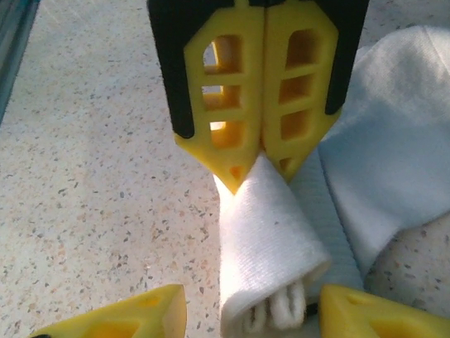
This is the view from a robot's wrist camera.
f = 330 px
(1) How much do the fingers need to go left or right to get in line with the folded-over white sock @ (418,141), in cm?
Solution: 7.3 cm right.
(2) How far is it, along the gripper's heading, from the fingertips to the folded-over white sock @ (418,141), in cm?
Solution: 6.4 cm.
